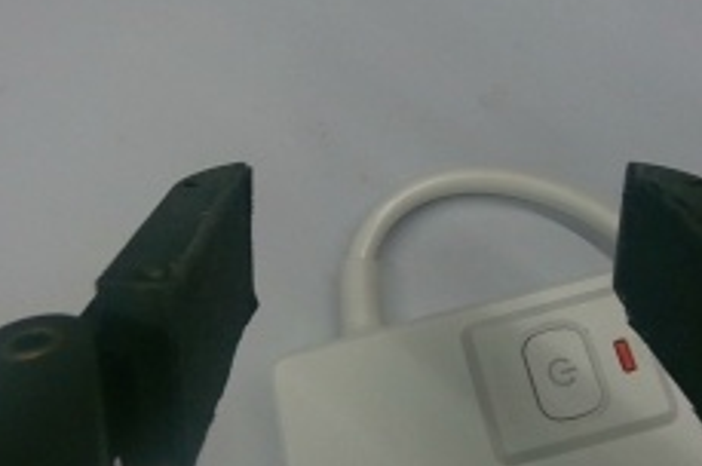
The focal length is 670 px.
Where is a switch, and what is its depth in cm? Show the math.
Position in the image: (556, 351)
Endpoints: (548, 329), (577, 416)
Span in pixels = sqrt((577 - 548)^2 + (416 - 329)^2) = 92 px
Actual span: about 1.8 cm
Distance = focal length * actual span / span in pixels = 670 * 1.8 / 92 = 13.1 cm
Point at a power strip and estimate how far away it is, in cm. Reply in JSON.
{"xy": [492, 421], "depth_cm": 13.3}
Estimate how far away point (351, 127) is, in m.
0.19
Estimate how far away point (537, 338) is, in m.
0.14
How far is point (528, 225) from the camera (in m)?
0.17
